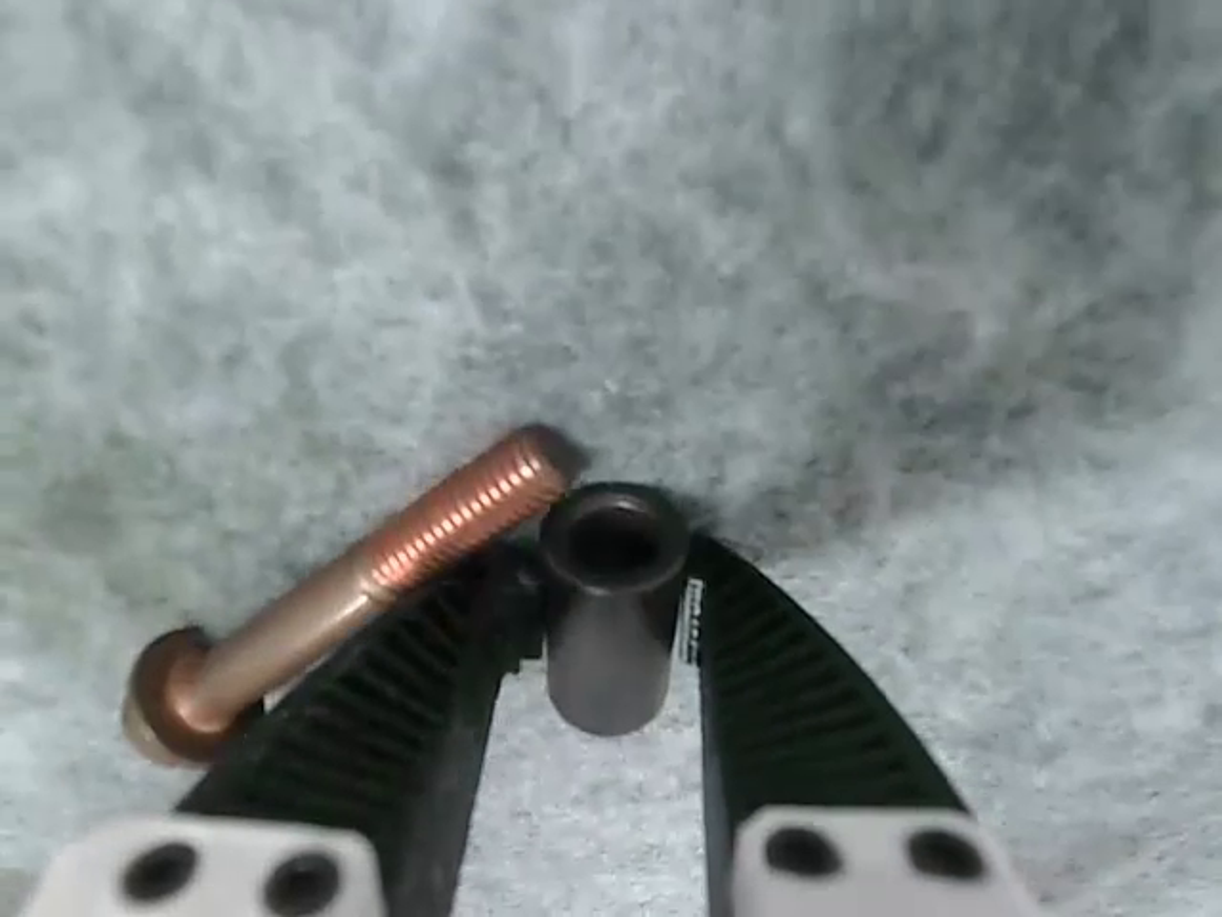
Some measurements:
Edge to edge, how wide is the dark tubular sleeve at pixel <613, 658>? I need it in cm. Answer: Around 1.5cm, I'd say.
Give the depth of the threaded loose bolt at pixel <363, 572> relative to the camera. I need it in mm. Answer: Estimated at 110mm.
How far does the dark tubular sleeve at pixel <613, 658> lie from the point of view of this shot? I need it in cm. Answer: The depth is 10.5cm.
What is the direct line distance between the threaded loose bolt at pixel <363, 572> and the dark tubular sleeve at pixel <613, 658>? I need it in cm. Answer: Roughly 3.4cm in a straight line.
